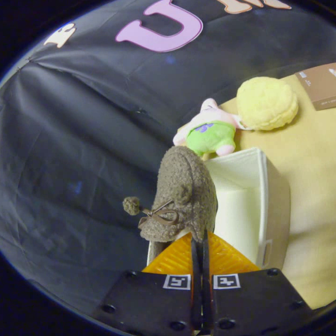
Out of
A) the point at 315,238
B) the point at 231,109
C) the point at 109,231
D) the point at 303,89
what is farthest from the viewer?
the point at 109,231

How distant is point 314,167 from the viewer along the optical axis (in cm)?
20.3

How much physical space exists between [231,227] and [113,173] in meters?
0.575

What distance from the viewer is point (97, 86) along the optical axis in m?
0.613

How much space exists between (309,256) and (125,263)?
0.751 meters

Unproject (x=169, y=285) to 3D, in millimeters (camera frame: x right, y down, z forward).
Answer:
(-4, 68, 57)

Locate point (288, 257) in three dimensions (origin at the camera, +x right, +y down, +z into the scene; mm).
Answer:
(216, 200, 176)

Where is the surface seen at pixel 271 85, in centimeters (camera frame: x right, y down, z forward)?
(22.0, -22.4, 24.4)

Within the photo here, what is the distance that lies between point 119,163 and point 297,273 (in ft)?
2.571

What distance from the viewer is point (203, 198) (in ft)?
0.451

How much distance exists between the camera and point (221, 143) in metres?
0.356

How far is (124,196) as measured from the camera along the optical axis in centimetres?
70.0

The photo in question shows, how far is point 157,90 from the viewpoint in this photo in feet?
2.076

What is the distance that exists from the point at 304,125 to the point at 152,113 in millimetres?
681

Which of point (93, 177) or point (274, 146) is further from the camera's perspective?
point (93, 177)

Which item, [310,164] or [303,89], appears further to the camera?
[303,89]

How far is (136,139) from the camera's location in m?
0.765

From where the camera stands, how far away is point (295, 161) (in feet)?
0.800

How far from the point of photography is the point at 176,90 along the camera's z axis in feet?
2.026

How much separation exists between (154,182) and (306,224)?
0.697 meters

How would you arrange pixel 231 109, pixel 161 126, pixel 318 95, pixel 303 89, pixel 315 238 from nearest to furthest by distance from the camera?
pixel 315 238 → pixel 318 95 → pixel 303 89 → pixel 231 109 → pixel 161 126

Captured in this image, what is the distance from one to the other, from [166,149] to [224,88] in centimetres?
46.7

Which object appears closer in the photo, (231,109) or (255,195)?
(255,195)
